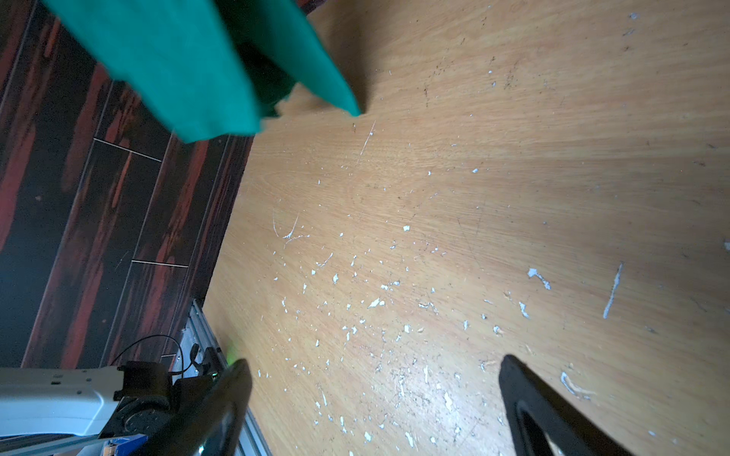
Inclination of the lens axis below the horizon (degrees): 43
